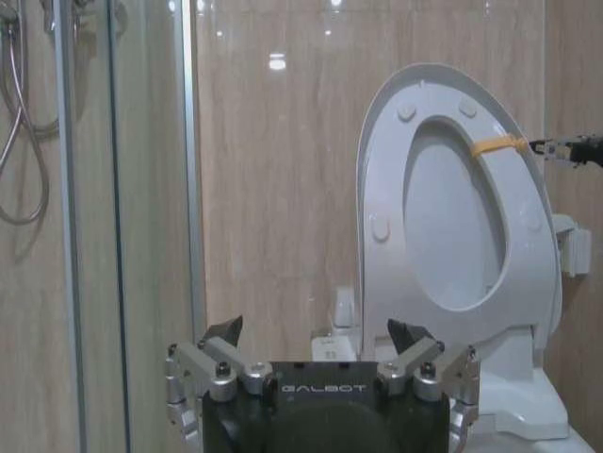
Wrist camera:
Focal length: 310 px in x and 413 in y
If you measured from the camera, how much farther would the lid @ (452, 203) be than the spot at (401, 291) in centimetres? A rough figure will do. Write numbers in words.
Ten centimetres.

From the camera, how far is the spot at (111, 250) in centimetres? A rough figure will do. Write numbers in words.
Forty-eight centimetres.

Estimate, in the real 3D scene, the distance from the spot at (138, 273) to the lid @ (452, 203). Measure in centimetres. A rough figure will do. Write numbers in words.
Sixty-six centimetres.

In terms of distance to the camera, which is greater: the spot at (138, 273) or the spot at (201, 104)?
The spot at (201, 104).

Estimate the real-world distance between the spot at (527, 91) and the spot at (185, 166). Measure in centimetres. A rough figure will do. Write numbers in words.
One hundred six centimetres.

Could you tell me how far apart the spot at (530, 188) and the spot at (201, 104) really are in centimetres? A rough figure will do. Write numbers in words.
Eighty-four centimetres.

